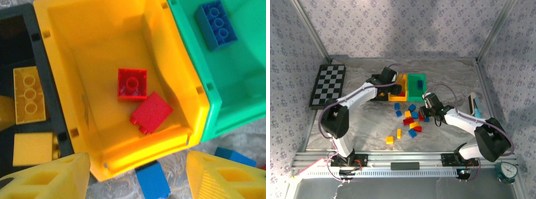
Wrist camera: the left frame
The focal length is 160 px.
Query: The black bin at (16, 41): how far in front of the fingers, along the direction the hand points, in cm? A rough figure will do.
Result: 11cm
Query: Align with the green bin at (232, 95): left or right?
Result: Right
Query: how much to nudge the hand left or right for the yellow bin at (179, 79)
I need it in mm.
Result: 42mm to the right
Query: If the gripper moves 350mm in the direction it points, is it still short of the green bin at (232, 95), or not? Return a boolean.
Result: False
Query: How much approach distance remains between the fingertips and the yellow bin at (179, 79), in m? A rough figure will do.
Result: 0.09m
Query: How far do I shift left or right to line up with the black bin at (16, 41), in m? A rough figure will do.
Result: 0.13m to the left
